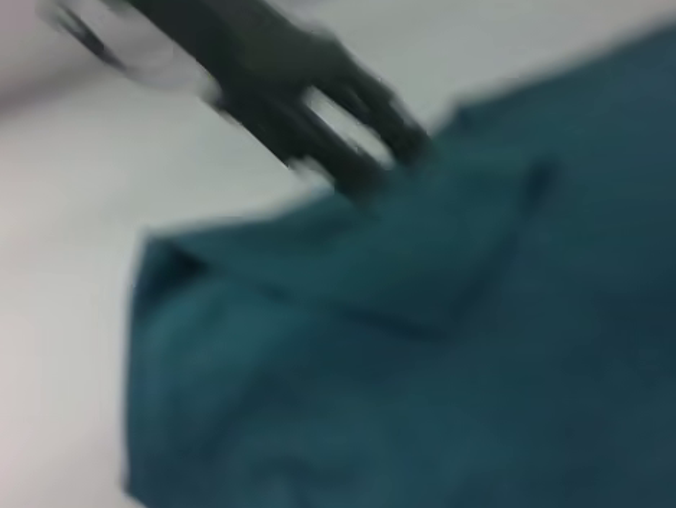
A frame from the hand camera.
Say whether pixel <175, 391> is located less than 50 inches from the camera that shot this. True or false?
True.
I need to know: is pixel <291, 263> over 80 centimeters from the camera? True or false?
False.
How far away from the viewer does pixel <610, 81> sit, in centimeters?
65 centimeters.
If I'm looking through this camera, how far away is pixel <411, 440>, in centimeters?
42 centimeters.
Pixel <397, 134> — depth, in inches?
18 inches.
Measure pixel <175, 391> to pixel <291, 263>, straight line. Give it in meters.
0.12 meters.
